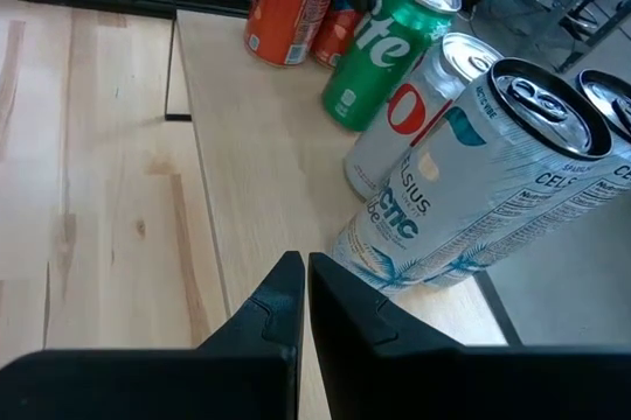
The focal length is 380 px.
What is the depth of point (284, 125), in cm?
32.3
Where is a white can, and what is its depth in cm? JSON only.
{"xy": [623, 170], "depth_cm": 16.2}
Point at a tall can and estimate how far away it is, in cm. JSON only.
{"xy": [519, 139], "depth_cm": 13.4}
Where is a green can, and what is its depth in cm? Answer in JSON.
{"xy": [404, 23], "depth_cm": 25.8}
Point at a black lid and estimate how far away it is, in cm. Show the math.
Pixel: (550, 110)
Opposite edges: (494, 65), (606, 154)
Apparent span = √((606 − 494)² + (154 − 65)²) = 143 px
Real span ≈ 5.3 cm
Depth = focal length × real span / apparent span = 380 × 5.3 / 143 = 14.1 cm
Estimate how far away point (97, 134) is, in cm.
43.6
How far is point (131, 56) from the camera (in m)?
0.52
